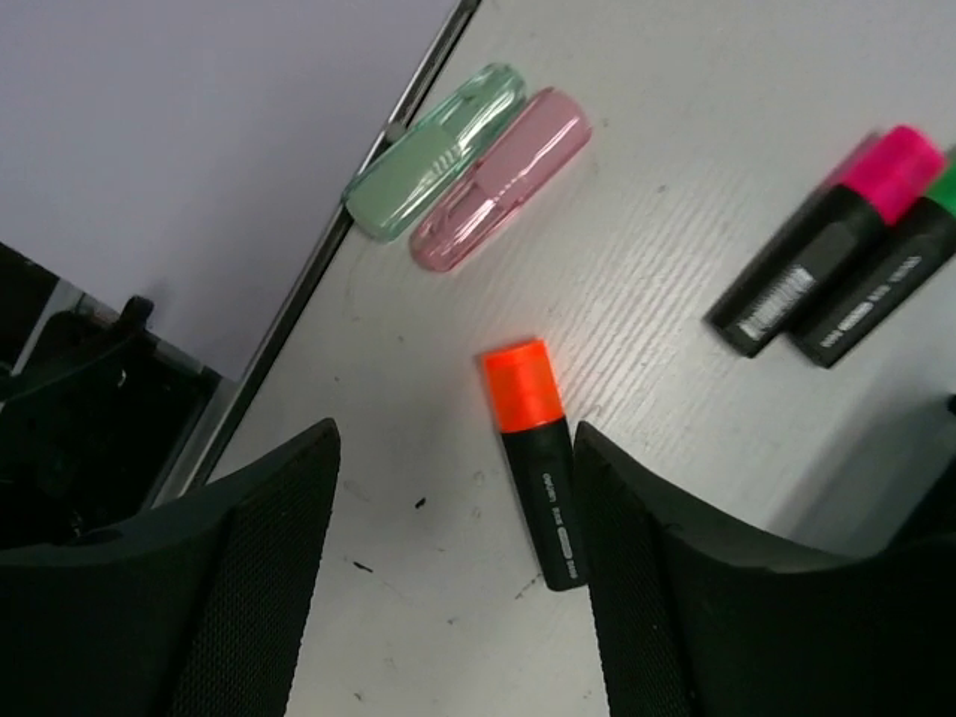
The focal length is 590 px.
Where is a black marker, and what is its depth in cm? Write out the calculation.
Location: (920, 245)
Edges: (873, 255), (912, 292)
Size in the image = √((912 - 873)² + (292 - 255)²) = 54 px
True size ≈ 2.2 cm
Distance from the camera = focal length × true size / size in the image = 590 × 2.2 / 54 = 24.0 cm
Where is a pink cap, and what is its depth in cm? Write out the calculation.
Location: (901, 165)
Edges: (868, 200), (924, 136)
Size in the image = √((924 - 868)² + (200 - 136)²) = 85 px
True size ≈ 3.2 cm
Distance from the camera = focal length × true size / size in the image = 590 × 3.2 / 85 = 22.2 cm
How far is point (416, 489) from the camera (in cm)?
25.2
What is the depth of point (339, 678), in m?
0.262
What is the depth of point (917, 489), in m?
0.252
